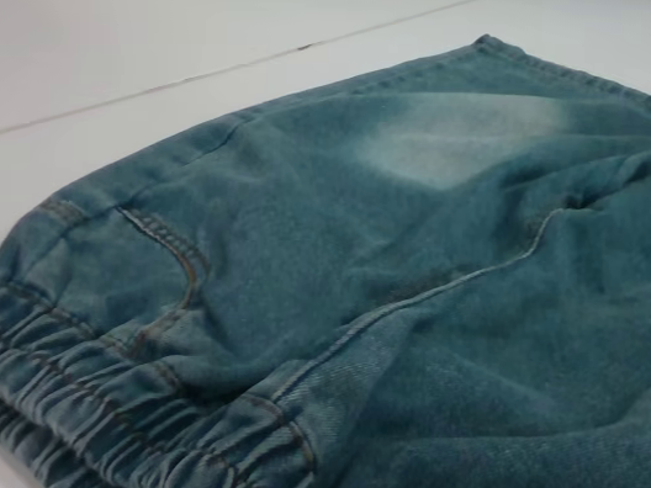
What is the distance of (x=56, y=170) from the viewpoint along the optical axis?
0.393 m

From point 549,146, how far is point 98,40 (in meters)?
0.327

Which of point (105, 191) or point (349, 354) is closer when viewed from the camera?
point (349, 354)

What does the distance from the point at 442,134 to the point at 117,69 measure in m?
0.223

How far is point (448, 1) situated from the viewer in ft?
2.383

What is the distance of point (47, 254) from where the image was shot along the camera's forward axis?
0.300 m

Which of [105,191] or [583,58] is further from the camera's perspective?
[583,58]

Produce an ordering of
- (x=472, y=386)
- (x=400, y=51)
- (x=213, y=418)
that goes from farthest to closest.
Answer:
(x=400, y=51) → (x=472, y=386) → (x=213, y=418)

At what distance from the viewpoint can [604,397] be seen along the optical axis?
0.943 feet

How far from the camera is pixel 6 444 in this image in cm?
23.6

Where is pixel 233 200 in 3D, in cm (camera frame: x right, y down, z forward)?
(-4.4, -2.1, 36.2)

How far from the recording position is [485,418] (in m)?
0.262

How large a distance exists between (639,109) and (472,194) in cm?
24.1

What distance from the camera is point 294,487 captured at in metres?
0.220

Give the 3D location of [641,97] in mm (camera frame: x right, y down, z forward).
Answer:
(230, -107, 566)

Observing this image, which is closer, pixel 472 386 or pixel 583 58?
pixel 472 386

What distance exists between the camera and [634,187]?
0.400m

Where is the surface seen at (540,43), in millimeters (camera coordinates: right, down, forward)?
(182, -170, 654)

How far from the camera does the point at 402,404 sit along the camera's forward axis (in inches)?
10.19

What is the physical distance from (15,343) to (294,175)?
17.6 cm

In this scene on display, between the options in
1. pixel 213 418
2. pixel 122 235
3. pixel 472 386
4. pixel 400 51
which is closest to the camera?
pixel 213 418

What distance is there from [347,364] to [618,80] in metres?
0.437

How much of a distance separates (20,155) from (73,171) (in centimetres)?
3.3
